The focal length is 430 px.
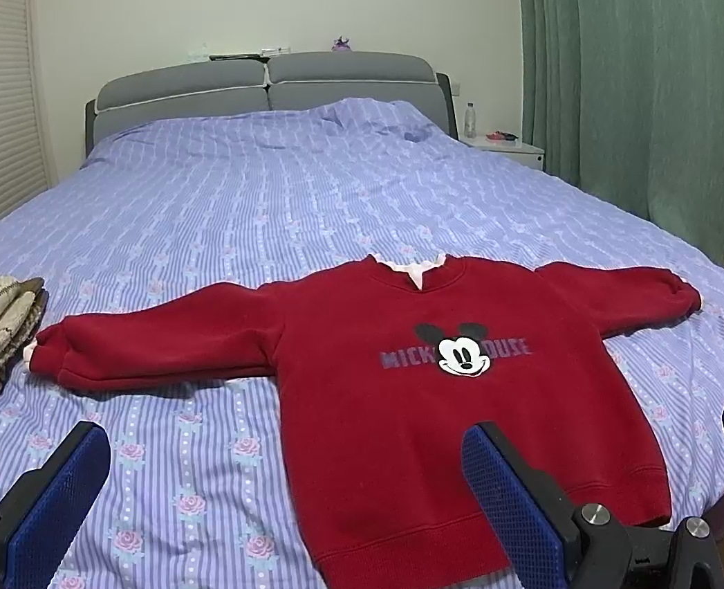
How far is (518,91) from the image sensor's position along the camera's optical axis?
7.702 feet

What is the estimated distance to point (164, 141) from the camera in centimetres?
148.7

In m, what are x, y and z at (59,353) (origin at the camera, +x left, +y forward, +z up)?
(0.313, 0.359, -0.062)

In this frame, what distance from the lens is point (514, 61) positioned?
7.354 feet

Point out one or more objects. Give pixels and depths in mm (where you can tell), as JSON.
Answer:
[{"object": "small red Mickey Mouse sweatshirt", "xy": [415, 408], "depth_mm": 361}, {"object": "green curtain", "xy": [623, 41]}, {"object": "purple striped bedspread", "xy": [222, 221], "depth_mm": 716}]

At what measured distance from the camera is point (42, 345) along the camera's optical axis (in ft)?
1.19

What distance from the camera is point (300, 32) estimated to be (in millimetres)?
2017

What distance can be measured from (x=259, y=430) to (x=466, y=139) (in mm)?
2421

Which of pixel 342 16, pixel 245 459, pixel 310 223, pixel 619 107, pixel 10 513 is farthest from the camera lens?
pixel 342 16

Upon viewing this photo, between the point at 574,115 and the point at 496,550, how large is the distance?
7.309ft

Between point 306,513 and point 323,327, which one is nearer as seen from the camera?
point 306,513

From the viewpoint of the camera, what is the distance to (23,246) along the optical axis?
2.159 feet

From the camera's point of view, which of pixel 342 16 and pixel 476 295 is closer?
pixel 476 295

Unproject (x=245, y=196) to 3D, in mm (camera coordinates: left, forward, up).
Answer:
(238, 839, 204)

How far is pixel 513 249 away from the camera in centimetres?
64.8

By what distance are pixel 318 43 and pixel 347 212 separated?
182.8cm

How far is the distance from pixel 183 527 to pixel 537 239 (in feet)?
2.17

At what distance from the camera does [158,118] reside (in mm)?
1780
